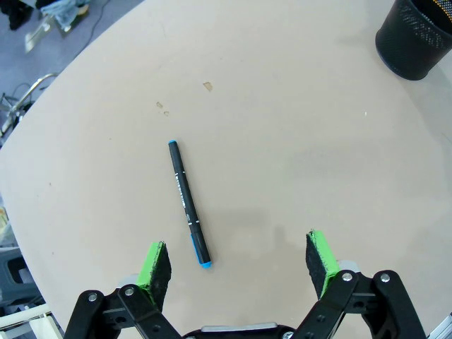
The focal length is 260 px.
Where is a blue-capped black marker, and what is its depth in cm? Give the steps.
Location: (188, 201)
Endpoints: (170, 141), (206, 267)
Size in the image = sqrt((206 - 170)^2 + (267 - 141)^2) = 131 px
Actual size: about 13.0 cm
Distance = focal length * actual size / size in the image = 260 * 13.0 / 131 = 25.8 cm
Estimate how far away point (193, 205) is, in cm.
24.5
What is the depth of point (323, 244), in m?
0.122
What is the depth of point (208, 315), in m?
0.237
